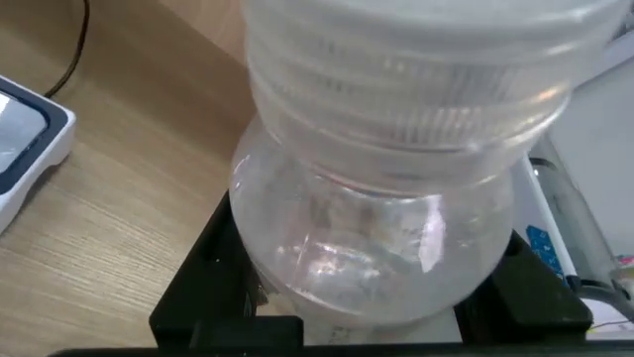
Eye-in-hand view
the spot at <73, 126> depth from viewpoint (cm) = 31.3
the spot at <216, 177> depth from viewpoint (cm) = 42.8
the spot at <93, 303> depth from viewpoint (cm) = 28.9
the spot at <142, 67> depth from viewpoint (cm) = 41.8
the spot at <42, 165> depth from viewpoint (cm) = 28.4
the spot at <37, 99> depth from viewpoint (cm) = 29.4
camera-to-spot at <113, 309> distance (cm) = 29.7
